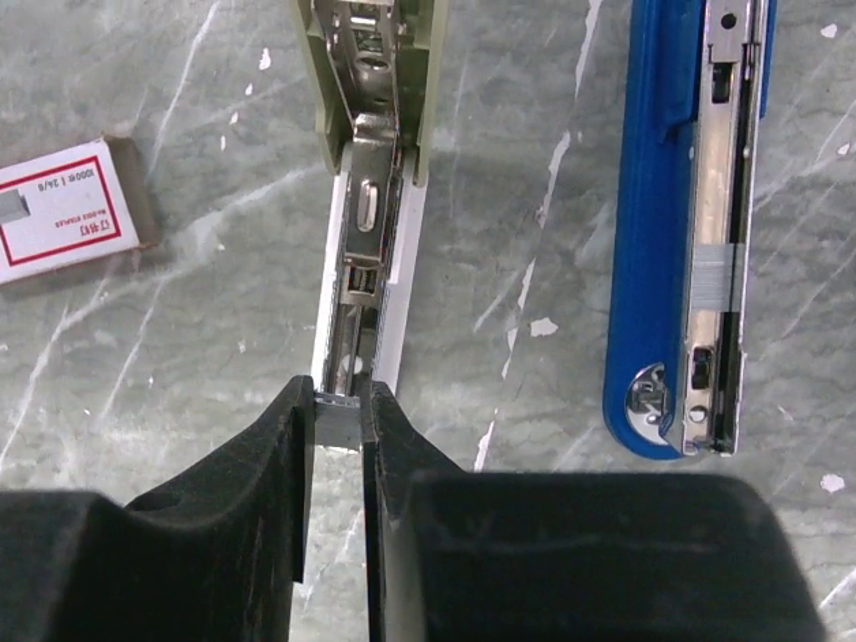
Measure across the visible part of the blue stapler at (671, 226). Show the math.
Actual size: about 3.6 cm
Edges: (618, 222), (747, 232)
Size in the image = sqrt((747 - 618)^2 + (232 - 222)^2) = 129 px
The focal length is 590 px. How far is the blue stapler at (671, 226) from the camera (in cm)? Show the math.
Distance = focal length * actual size / size in the image = 590 * 3.6 / 129 = 16.5 cm
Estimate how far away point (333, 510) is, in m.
0.22
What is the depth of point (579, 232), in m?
0.20
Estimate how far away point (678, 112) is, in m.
0.17
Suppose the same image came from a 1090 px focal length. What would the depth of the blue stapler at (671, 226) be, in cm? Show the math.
Distance = focal length * actual size / size in the image = 1090 * 3.6 / 129 = 30.4 cm
